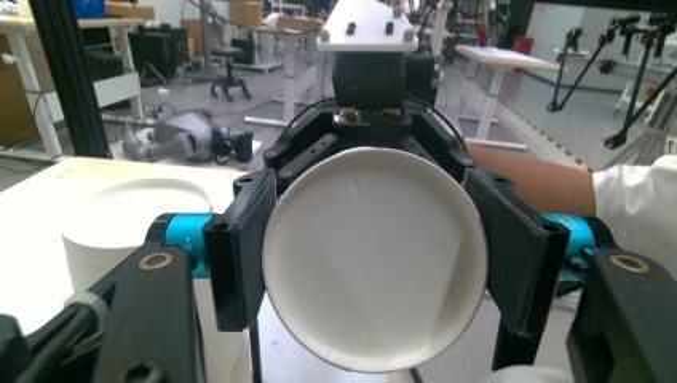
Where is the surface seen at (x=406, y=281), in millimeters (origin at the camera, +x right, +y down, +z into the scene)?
(18, 24, 90)

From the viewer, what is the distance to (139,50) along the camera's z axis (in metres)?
3.475

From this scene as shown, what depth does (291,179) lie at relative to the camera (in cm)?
19.0

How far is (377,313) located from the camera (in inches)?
3.55

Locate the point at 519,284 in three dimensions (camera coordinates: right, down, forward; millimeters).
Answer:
(41, 21, 78)

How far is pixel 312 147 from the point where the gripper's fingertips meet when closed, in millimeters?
102

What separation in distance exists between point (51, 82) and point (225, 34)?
9.301 ft

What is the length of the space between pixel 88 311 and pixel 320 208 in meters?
0.053

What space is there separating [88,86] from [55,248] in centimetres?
104.3

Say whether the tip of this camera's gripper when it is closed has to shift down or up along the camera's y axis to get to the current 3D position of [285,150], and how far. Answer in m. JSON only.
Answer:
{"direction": "up", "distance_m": 0.031}

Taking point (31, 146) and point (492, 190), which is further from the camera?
point (31, 146)

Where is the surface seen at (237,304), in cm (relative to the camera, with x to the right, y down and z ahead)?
(-2.3, 2.6, 7.9)

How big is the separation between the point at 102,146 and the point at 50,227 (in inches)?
40.23

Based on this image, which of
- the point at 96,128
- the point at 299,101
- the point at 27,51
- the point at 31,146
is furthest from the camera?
the point at 299,101

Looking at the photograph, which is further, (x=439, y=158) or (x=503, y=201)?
(x=439, y=158)

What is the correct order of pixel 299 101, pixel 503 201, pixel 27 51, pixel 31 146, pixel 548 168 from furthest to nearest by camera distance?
pixel 299 101
pixel 31 146
pixel 27 51
pixel 548 168
pixel 503 201

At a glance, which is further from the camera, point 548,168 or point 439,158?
point 548,168

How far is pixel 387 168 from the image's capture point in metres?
0.091

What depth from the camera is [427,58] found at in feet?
0.638

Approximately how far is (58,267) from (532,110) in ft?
13.689

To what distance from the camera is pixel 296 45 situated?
104.84 inches

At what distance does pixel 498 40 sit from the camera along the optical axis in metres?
4.523

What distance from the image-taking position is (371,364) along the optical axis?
8.7cm

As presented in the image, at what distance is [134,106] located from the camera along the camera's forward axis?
257.8 cm

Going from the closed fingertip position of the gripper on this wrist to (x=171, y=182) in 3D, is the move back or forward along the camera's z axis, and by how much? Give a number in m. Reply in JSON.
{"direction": "forward", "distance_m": 0.049}

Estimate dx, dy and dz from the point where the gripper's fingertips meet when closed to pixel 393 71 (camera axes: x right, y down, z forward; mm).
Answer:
(20, -73, 75)

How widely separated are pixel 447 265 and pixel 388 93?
13.2cm
